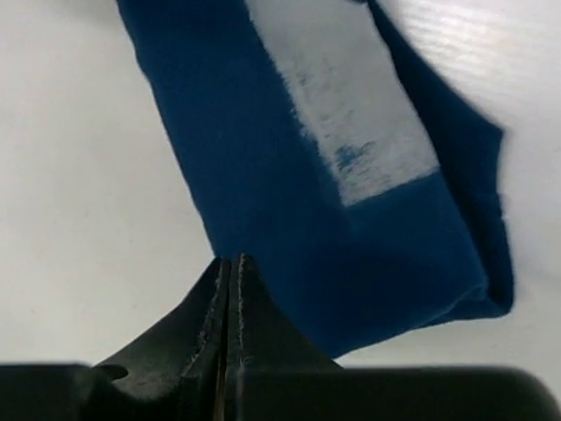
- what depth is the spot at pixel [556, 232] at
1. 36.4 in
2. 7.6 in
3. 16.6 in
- 2
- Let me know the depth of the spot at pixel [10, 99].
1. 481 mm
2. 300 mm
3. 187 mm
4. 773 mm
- 2
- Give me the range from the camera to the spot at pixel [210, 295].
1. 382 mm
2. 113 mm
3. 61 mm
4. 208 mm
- 2
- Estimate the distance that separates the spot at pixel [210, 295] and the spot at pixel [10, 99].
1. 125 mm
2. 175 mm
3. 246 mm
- 3
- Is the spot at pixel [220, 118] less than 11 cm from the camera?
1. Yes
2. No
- 2
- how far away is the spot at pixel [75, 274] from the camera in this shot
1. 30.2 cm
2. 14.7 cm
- 1
